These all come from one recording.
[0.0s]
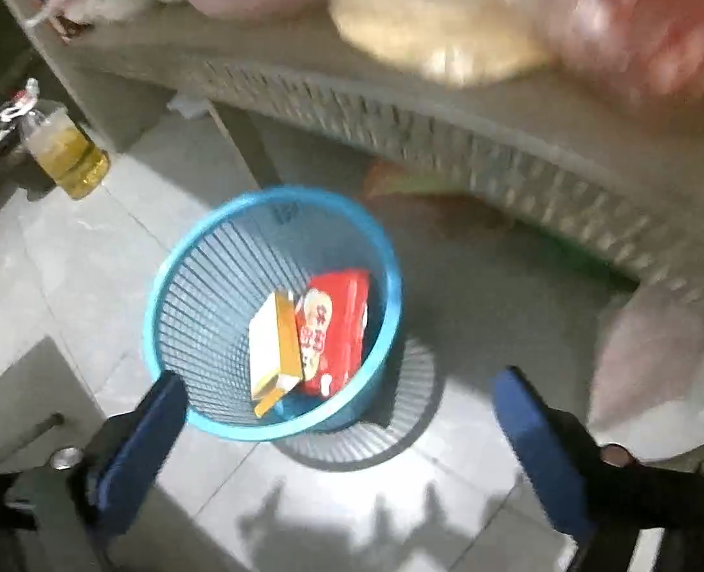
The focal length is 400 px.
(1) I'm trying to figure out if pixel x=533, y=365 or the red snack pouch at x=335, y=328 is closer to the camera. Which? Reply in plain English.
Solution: In the comparison between pixel x=533, y=365 and the red snack pouch at x=335, y=328, the closer to the camera is the red snack pouch at x=335, y=328.
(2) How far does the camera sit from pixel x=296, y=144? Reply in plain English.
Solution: The estimated depth of pixel x=296, y=144 from the camera is 29 inches.
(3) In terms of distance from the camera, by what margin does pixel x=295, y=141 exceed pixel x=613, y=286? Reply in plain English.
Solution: Along the optical axis, pixel x=295, y=141 lies beyond pixel x=613, y=286 by 11 inches.
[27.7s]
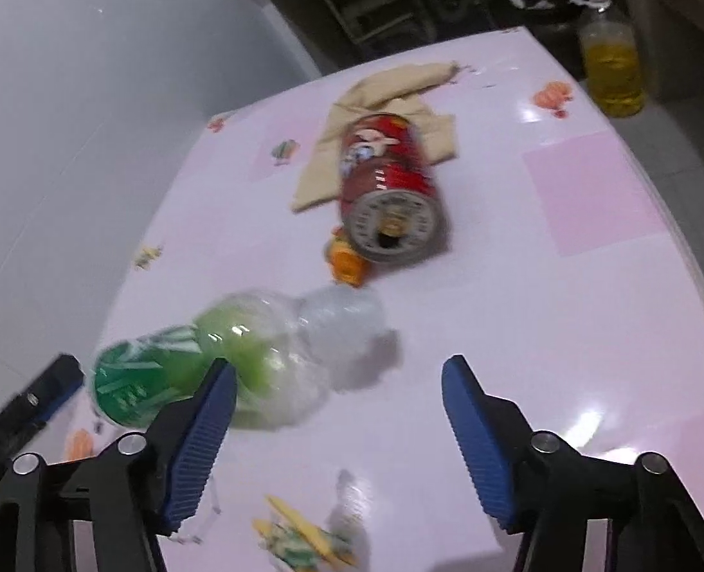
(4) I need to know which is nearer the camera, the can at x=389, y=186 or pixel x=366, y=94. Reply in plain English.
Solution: Between pixel x=366, y=94 and the can at x=389, y=186, the nearer to the camera turns out to be the can at x=389, y=186.
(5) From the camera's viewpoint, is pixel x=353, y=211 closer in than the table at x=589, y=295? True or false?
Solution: false
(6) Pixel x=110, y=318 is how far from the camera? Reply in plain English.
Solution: Looking through the camera, pixel x=110, y=318 is about 17 inches away.
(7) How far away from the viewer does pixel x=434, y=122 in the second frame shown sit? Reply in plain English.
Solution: Pixel x=434, y=122 in the second frame shown appears at a camera distance of 12 inches.
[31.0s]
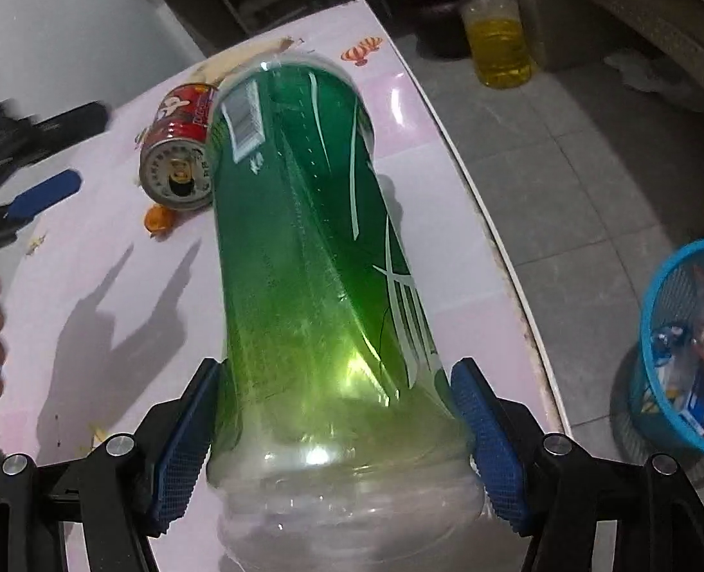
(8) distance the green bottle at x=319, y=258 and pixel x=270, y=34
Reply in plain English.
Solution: The green bottle at x=319, y=258 and pixel x=270, y=34 are 18 inches apart.
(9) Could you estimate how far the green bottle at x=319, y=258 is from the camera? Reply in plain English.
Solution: In this image, the depth of the green bottle at x=319, y=258 is roughly 4 inches.
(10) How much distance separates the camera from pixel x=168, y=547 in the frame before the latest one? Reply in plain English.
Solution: Pixel x=168, y=547 in the frame before the latest one lies at roughly 8 inches from the camera.
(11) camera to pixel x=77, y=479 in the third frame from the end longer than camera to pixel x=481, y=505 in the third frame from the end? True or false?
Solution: false
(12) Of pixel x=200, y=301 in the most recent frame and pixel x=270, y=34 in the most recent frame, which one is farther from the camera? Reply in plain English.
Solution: Between pixel x=200, y=301 in the most recent frame and pixel x=270, y=34 in the most recent frame, the one that lies farther from the camera is pixel x=270, y=34 in the most recent frame.
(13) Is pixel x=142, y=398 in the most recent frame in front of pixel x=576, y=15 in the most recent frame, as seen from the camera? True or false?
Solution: true
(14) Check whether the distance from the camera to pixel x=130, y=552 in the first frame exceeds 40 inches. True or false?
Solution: false
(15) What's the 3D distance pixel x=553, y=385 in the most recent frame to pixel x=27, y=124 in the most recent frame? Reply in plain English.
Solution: Measured point to point, pixel x=553, y=385 in the most recent frame and pixel x=27, y=124 in the most recent frame are 9 inches apart.
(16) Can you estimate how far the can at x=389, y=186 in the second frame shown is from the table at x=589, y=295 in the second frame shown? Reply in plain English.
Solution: Between the table at x=589, y=295 in the second frame shown and the can at x=389, y=186 in the second frame shown, the distance is 5 inches.
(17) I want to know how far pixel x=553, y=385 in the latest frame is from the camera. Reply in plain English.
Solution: The image puts pixel x=553, y=385 in the latest frame at a depth of 5 inches.
